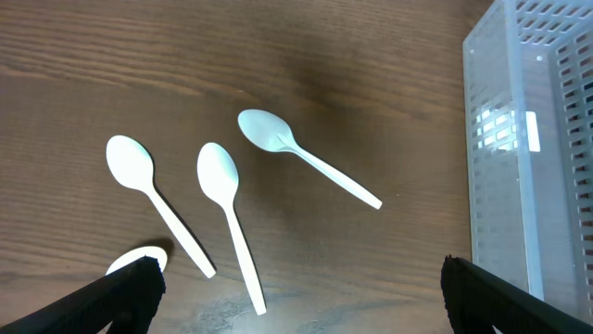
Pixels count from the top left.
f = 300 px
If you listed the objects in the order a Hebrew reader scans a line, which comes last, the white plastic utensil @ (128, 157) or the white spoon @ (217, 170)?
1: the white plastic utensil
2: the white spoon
1: the white plastic utensil
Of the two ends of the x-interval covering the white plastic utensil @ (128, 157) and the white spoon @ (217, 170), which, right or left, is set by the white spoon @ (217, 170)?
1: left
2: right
2: right
